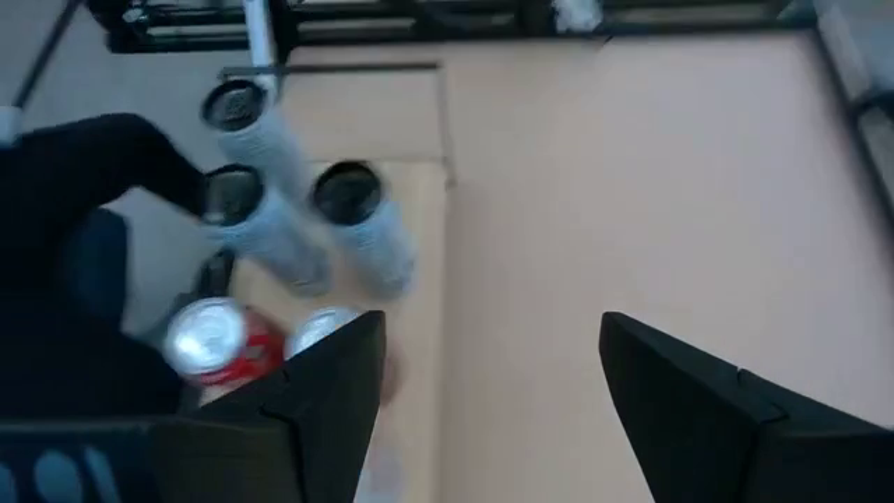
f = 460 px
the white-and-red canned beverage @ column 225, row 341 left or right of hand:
left
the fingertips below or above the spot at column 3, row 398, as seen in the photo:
above
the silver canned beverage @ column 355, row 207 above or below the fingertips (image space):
above
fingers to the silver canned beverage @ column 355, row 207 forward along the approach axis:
0.202 meters
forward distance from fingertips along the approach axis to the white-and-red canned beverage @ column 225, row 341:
0.148 meters
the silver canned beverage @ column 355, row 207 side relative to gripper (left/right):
left
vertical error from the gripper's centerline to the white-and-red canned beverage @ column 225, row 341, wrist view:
down: 0.094 meters
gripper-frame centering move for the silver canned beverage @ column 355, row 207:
left: 0.075 meters and down: 0.023 meters
